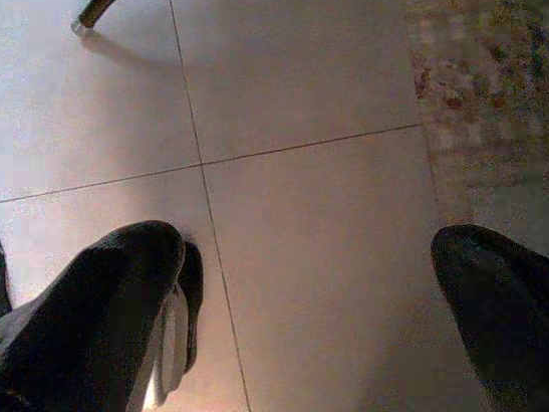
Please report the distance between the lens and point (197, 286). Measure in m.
Roughly 0.610 m.
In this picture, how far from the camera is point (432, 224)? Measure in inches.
Roughly 26.7 in.
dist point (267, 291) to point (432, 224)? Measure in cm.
Roughly 29.5 cm.
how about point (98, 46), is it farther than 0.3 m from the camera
Yes.
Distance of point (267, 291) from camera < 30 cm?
No.
